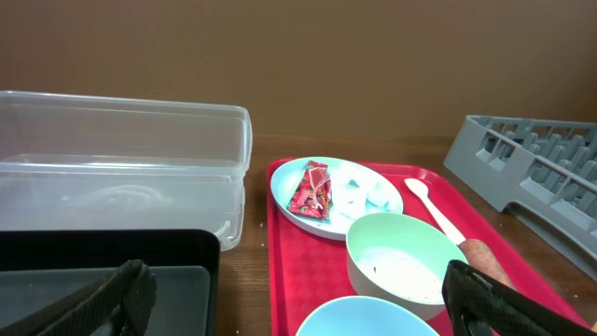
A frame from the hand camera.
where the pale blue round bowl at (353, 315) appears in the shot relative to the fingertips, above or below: below
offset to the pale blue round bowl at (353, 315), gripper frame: 0.04 m to the right, 0.14 m down, 0.09 m forward
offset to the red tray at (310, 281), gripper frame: 0.01 m to the right, 0.17 m down, 0.15 m forward
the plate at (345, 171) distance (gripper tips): 0.39 m
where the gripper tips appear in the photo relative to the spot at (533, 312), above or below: above
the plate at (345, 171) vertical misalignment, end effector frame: 0.14 m down
